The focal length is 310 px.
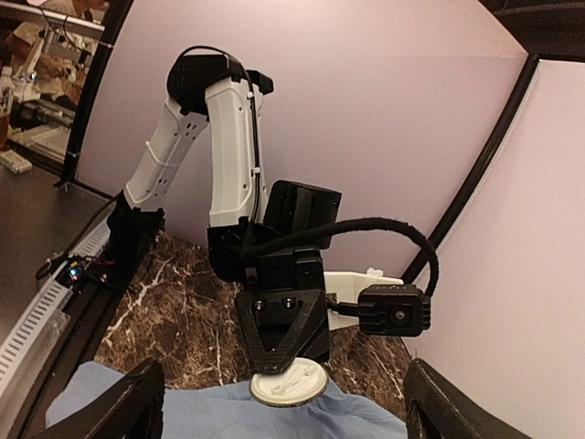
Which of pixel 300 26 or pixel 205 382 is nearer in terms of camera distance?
pixel 205 382

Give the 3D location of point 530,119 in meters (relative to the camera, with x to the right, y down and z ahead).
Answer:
(0.685, -0.280, 0.650)

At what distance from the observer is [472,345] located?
2.019ft

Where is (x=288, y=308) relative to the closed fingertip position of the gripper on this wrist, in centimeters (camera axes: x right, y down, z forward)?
(0.3, 0.9, 11.7)

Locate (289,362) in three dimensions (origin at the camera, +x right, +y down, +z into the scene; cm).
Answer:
(0.3, 8.0, 16.5)

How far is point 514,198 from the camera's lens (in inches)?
25.73

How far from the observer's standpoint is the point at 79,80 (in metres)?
0.911

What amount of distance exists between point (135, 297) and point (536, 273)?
0.819 m

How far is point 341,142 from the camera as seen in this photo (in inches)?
29.02

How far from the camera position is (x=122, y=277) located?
51.4 centimetres

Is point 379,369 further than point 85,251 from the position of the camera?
Yes

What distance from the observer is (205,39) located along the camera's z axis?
59.8cm

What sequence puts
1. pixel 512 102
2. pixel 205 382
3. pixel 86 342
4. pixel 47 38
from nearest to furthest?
pixel 86 342 → pixel 205 382 → pixel 47 38 → pixel 512 102

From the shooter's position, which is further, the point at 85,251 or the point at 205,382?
the point at 85,251

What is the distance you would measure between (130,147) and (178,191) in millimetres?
165

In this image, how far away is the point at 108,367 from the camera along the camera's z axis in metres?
0.357

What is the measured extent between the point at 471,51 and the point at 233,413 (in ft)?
3.167

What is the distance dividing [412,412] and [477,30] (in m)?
0.927

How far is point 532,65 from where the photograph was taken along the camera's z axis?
639 millimetres

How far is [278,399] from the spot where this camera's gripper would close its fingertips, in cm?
5.6

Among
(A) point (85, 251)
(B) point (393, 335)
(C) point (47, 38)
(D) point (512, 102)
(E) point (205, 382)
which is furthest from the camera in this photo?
(D) point (512, 102)

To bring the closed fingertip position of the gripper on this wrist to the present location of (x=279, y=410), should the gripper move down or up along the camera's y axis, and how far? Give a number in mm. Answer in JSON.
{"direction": "down", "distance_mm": 232}

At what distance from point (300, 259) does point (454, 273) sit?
2.354 feet

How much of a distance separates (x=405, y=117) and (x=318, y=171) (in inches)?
10.44

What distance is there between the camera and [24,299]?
354 millimetres

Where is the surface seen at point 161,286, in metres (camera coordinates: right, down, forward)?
(-0.235, 0.127, 0.560)

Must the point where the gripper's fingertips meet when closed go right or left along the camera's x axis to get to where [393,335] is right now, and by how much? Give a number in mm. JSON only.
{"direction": "right", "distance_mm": 81}
